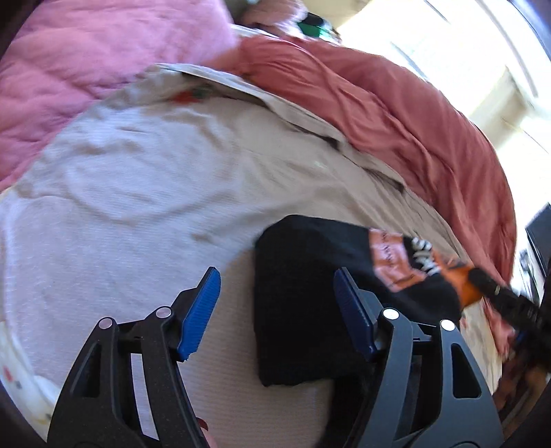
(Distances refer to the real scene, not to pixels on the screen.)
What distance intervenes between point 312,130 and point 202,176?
271 mm

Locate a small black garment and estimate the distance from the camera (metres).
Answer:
(302, 296), 0.141 metres

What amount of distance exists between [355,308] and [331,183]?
272 millimetres

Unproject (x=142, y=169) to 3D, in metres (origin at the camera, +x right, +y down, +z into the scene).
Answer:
(-0.140, -0.053, 0.189)

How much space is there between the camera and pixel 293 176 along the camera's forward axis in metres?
0.306

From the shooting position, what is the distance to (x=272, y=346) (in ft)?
0.446

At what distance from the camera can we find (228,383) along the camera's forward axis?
12.2 cm

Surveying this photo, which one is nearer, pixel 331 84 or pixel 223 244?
pixel 223 244

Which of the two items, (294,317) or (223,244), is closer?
(294,317)

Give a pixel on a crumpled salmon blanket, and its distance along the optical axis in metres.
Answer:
[395, 114], 0.470 metres

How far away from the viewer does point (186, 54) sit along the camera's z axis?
30.5cm

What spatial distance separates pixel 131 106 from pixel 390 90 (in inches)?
23.86

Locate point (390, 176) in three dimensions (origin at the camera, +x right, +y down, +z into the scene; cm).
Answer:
(28.6, -10.7, 46.6)

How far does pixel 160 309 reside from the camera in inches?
2.76

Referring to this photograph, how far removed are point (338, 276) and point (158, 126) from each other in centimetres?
26.9

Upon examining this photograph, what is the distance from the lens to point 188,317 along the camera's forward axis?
7.2cm

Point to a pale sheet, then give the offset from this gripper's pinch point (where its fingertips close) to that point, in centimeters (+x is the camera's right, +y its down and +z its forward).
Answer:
(138, 214), offset (-12.3, -4.0, 3.2)

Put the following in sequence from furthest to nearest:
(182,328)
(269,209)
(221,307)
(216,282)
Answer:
(269,209)
(221,307)
(216,282)
(182,328)

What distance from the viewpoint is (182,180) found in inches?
8.22

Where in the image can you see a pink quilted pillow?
(86,69)

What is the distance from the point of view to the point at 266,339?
0.140m
